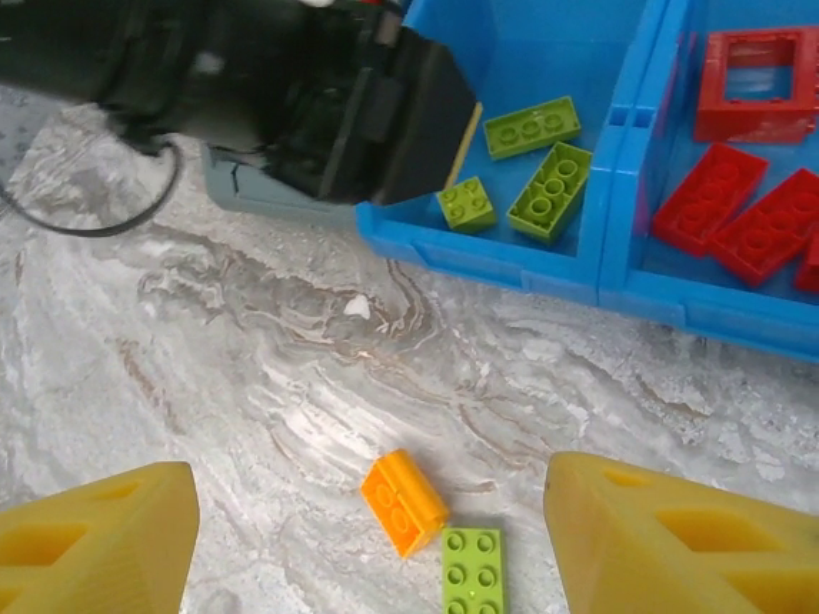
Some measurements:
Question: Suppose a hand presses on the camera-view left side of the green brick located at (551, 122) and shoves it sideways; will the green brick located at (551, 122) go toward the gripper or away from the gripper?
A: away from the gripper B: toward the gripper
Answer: A

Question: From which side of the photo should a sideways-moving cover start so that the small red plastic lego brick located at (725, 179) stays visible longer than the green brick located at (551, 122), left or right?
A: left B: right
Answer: A

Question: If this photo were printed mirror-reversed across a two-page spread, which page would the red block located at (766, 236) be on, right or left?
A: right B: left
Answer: B

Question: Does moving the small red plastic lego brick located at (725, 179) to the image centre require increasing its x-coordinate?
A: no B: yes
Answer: A

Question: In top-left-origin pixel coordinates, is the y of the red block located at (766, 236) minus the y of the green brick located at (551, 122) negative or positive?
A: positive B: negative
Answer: A

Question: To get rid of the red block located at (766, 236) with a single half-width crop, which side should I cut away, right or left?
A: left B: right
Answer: B

